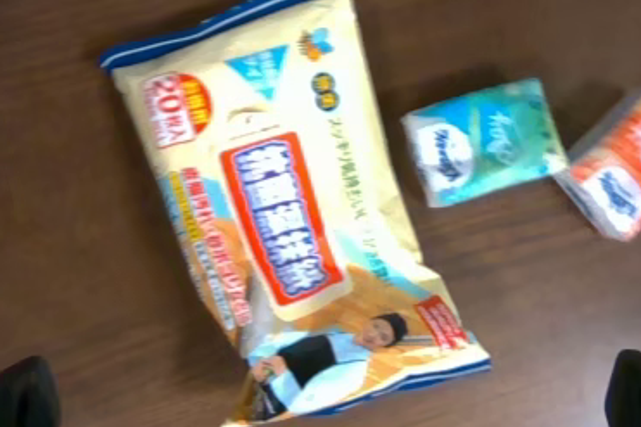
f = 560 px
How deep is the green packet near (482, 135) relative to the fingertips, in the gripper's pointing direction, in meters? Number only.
0.210
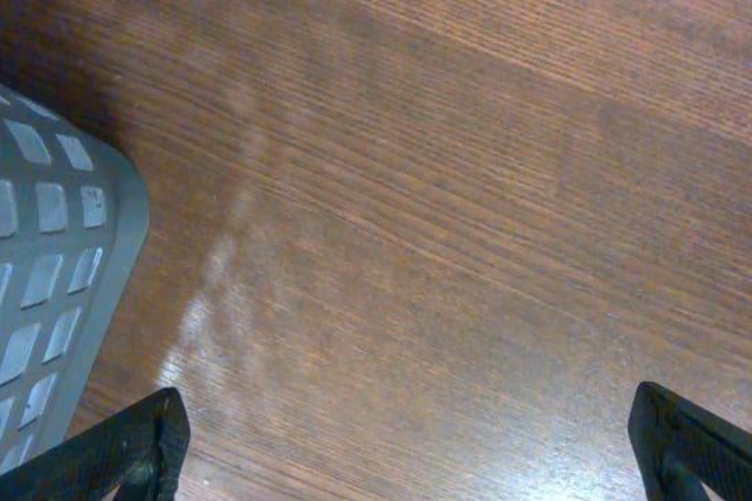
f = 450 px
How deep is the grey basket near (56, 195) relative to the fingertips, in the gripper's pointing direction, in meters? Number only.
0.098
